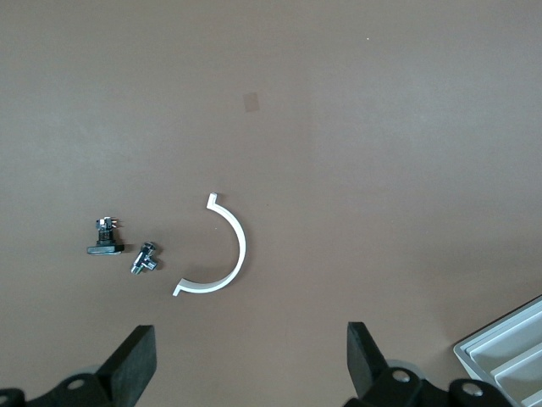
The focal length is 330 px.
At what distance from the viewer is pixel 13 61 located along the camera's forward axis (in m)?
0.549

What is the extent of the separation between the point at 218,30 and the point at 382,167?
0.351 metres

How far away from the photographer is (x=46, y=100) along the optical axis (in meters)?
0.556

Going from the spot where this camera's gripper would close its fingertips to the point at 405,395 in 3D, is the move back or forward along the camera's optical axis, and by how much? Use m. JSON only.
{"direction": "back", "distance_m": 0.069}

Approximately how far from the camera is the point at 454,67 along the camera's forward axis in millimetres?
528

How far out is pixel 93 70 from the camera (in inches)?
21.54

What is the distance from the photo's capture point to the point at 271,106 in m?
0.545

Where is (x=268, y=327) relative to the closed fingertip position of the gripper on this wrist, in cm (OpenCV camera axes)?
(0.0, 15.6, 42.9)

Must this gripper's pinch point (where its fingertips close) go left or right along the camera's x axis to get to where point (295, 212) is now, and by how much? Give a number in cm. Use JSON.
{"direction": "right", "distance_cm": 4.9}

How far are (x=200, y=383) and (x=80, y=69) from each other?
596 mm

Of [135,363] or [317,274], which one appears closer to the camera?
[135,363]

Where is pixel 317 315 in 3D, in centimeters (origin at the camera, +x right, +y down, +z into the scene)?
(7.8, 19.3, 58.7)

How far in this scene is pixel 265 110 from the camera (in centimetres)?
54.6

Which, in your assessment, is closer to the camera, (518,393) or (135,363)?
(135,363)

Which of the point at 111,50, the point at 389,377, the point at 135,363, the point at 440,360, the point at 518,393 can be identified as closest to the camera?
the point at 389,377

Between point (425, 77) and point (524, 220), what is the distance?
11.63 inches

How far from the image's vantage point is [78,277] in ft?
1.945

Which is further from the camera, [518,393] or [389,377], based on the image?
[518,393]

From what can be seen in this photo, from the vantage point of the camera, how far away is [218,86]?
54.4 centimetres

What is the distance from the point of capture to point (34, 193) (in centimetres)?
57.6

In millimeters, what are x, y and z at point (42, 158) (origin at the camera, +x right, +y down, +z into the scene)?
(-403, -84, 568)

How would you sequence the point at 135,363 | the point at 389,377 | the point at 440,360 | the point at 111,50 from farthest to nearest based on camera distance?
the point at 440,360, the point at 111,50, the point at 135,363, the point at 389,377

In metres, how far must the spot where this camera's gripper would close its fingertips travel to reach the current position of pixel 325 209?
0.415

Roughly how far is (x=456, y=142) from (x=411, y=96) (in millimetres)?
109

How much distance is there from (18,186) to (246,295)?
1.472 ft

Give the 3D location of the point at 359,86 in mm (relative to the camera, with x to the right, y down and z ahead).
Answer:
(141, -197, 537)
